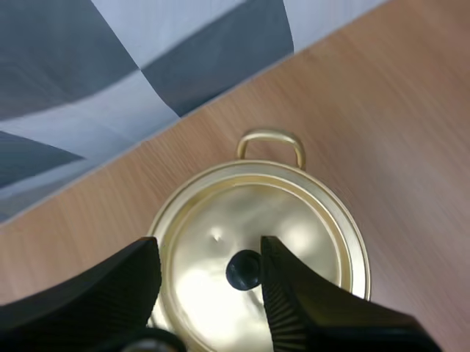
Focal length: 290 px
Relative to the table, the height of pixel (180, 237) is 6.4 cm.
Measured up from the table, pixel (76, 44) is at 11.9 cm.
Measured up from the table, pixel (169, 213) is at 7.1 cm.
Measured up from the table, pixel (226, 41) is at 4.9 cm.
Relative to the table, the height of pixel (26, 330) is 24.0 cm.
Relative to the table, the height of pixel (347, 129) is 0.0 cm.
